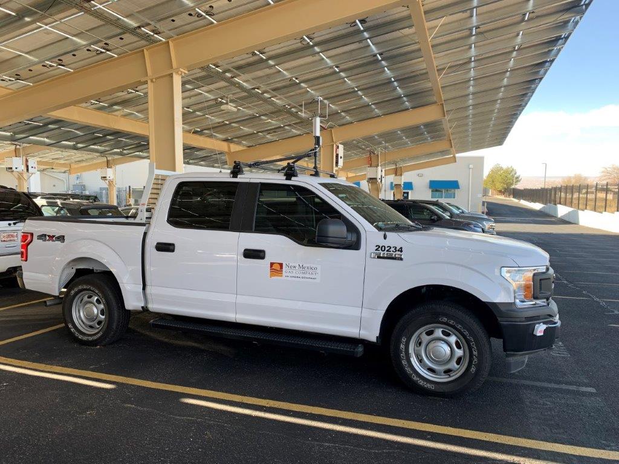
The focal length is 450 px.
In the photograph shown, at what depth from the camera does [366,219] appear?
4379mm

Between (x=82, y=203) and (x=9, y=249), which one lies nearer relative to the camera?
(x=9, y=249)

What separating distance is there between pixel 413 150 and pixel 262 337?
2904 centimetres

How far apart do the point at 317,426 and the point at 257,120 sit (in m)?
16.5

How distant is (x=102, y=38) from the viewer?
370 inches

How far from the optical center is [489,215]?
42250mm

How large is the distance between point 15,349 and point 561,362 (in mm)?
6303

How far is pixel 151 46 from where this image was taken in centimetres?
980

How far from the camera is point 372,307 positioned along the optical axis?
4188mm

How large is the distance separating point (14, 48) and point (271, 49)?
18.4 ft

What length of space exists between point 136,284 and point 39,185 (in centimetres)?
5086

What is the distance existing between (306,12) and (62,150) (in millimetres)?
23594

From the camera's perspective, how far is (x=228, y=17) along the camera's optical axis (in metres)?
9.09

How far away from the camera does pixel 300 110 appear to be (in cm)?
1748

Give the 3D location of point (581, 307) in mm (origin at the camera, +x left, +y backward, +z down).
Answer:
(-4638, -7648, 1292)

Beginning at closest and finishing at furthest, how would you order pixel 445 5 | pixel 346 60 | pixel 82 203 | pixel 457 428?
1. pixel 457 428
2. pixel 445 5
3. pixel 346 60
4. pixel 82 203

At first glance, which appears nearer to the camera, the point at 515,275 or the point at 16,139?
the point at 515,275

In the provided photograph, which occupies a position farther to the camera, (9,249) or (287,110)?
(287,110)

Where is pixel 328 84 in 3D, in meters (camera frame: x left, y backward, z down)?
(-0.62, -14.51, -4.77)

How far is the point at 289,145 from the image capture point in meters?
22.6

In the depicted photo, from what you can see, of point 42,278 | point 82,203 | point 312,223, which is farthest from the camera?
point 82,203

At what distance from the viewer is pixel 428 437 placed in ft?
11.4

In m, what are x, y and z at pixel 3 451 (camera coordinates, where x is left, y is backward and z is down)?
(2.16, -3.17, 1.55)
